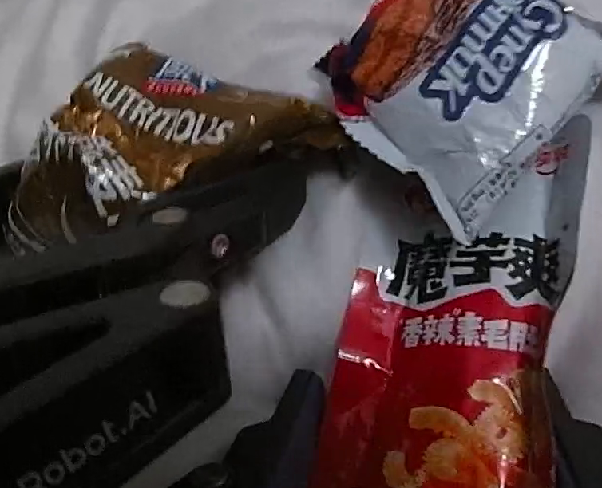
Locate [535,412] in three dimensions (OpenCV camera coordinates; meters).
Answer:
(0.042, 0.031, 0.079)

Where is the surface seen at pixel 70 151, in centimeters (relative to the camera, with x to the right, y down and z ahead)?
(-5.1, -2.0, 9.8)

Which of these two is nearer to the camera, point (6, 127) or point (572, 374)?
point (572, 374)

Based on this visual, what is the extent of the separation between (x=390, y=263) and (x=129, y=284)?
0.054 meters

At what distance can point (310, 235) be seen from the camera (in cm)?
10.9

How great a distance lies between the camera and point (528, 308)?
8.9 centimetres

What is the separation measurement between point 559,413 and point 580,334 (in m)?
0.017

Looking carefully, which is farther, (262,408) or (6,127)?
(6,127)

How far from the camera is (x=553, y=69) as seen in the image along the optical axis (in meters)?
0.097

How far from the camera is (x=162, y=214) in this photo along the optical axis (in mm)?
87

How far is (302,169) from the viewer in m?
0.117

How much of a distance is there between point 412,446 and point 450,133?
0.207ft

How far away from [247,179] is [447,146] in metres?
0.043

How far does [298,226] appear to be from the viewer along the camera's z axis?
110 mm

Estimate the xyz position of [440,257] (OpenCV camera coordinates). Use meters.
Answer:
(0.029, 0.003, 0.099)

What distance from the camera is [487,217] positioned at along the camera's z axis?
96mm

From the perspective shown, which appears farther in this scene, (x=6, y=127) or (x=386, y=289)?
(x=6, y=127)

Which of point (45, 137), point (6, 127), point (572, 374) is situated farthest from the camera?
point (6, 127)

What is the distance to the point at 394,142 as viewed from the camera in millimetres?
103

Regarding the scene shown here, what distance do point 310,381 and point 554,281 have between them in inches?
2.12

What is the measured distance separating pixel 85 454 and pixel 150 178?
0.061 meters

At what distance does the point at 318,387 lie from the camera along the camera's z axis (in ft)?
0.310

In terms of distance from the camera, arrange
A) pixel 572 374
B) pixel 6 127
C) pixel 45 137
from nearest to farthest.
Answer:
1. pixel 572 374
2. pixel 45 137
3. pixel 6 127
